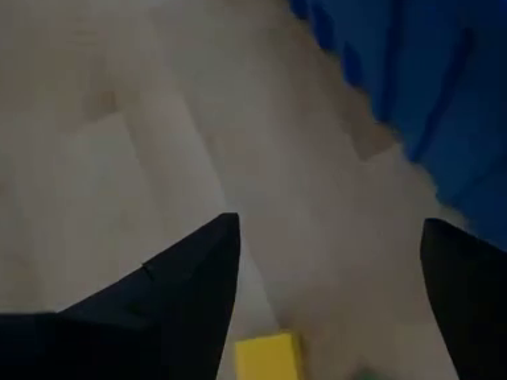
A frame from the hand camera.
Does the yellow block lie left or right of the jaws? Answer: Left.
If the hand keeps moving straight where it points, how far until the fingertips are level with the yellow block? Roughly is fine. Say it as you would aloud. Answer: Sixty-six millimetres.
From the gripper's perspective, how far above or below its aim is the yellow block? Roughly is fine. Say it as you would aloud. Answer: Down by one hundred eleven millimetres.
